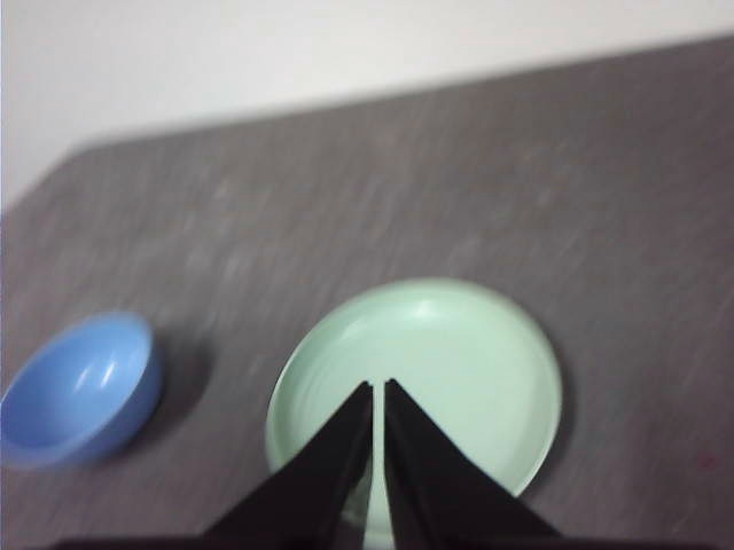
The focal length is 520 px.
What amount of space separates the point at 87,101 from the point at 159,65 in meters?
0.18

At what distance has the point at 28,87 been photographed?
87.3cm

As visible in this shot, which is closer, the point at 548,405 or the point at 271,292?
the point at 548,405

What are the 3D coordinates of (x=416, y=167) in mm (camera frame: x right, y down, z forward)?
(46, -119, 581)

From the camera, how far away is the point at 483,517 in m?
0.07

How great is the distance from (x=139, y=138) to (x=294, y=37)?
1.162 ft

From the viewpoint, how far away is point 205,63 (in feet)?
2.51

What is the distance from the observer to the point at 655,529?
0.28m

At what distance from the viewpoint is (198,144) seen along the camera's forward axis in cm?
79.4

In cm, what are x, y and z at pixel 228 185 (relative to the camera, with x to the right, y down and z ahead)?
(-19.4, -11.6, 68.0)

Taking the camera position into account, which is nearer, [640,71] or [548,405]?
[548,405]

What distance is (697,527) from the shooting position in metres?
0.27

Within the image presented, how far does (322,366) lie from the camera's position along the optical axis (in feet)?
1.35

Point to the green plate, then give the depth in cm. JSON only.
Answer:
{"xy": [459, 378], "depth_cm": 37.6}

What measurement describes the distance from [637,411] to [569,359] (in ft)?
0.18

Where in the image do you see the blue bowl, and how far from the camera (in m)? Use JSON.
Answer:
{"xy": [78, 387], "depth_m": 0.465}

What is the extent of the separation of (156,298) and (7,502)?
219mm

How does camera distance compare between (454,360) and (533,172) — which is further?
(533,172)

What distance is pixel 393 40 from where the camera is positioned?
2.228 feet
